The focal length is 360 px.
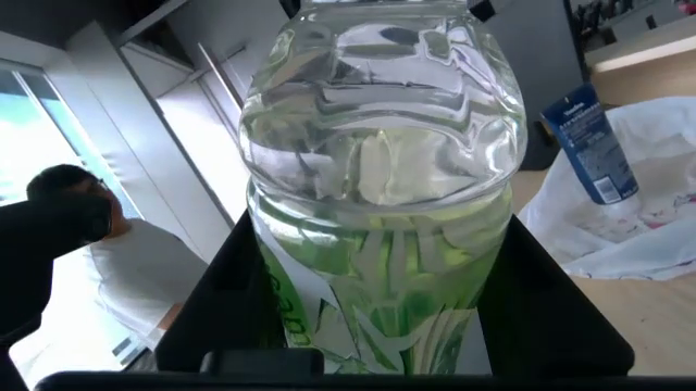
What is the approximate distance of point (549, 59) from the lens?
31.20 inches

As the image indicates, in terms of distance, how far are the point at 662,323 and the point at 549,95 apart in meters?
0.629

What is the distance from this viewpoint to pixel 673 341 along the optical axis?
321 mm

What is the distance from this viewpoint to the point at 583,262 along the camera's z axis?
0.429m

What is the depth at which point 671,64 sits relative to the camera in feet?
2.237

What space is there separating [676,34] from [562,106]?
0.244 metres

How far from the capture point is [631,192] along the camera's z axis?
0.506 m

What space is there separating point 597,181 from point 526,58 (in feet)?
1.520

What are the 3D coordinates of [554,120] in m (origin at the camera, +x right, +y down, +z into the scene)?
(0.301, -0.108, 0.511)

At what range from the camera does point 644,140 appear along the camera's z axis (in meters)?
0.535

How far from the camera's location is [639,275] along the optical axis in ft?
1.278

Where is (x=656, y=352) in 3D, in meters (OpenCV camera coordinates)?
(0.283, 0.144, 0.321)

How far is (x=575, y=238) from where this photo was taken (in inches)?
20.67

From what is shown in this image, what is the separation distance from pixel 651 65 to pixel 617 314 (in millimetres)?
611

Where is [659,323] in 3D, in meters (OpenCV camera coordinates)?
(0.306, 0.126, 0.344)

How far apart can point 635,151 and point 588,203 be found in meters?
0.102

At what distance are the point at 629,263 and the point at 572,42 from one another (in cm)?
49.9

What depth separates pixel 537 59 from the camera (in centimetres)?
83.1
